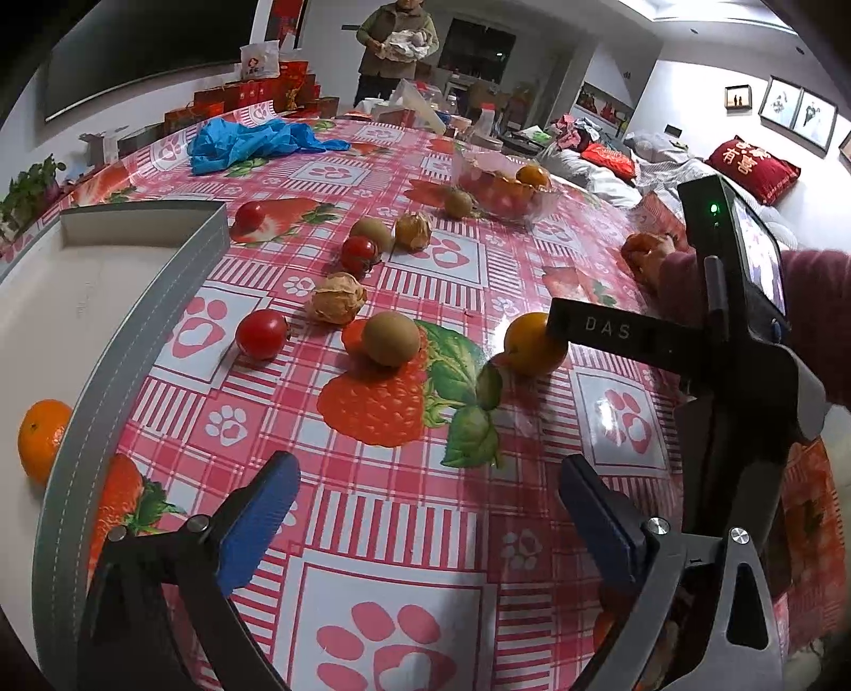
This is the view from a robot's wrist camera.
**Question:** The brown fruit near (391,337) is not as close as the orange near (533,353) to which side edge of the photo, left or right?
a: right
b: left
**Answer:** a

**Question:** If a tool sweeps the brown fruit near (391,337) rightward in the camera image, does the brown fruit near (391,337) get closer to the orange near (533,353)?
a: yes
b: no
**Answer:** a

